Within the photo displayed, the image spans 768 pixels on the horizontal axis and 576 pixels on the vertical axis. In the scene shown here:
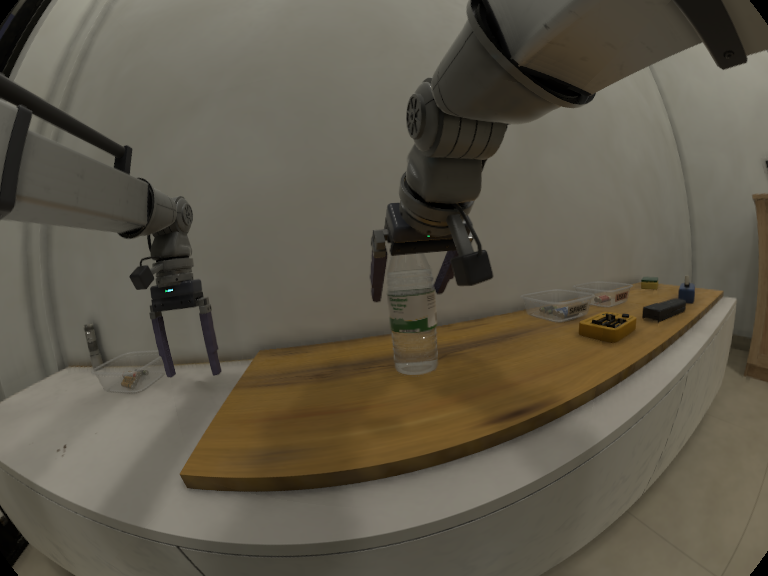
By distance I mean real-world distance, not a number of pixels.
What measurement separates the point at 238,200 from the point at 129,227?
0.960 feet

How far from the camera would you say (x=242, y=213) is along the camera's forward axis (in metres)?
0.50

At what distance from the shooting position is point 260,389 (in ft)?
1.14

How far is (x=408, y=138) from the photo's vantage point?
21.95 inches

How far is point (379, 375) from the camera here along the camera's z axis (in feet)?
1.24

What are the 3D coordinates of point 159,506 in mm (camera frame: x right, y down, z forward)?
(-192, 187, 131)

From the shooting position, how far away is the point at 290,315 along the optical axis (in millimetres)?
542

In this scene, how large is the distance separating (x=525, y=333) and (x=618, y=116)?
1093 mm

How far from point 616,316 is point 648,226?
0.84 meters

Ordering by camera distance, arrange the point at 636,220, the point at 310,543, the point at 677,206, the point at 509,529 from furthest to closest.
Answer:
the point at 677,206 → the point at 636,220 → the point at 509,529 → the point at 310,543

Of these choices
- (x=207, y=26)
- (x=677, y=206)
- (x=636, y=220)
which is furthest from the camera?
(x=677, y=206)

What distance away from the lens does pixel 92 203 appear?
144mm

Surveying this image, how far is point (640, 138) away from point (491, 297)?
1.15 meters

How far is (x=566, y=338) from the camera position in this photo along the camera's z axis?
41.0 cm

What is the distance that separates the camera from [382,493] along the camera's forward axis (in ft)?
0.59

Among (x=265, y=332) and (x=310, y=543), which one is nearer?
(x=310, y=543)

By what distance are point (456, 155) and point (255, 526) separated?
313 mm

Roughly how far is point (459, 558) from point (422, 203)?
318mm

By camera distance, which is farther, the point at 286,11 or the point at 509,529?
the point at 286,11

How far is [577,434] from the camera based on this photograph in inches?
7.90

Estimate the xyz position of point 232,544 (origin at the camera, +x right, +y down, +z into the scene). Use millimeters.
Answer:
(-108, 183, 118)

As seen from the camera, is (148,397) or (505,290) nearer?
(148,397)

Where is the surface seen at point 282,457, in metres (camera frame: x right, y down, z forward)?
(-0.090, 0.150, 0.206)
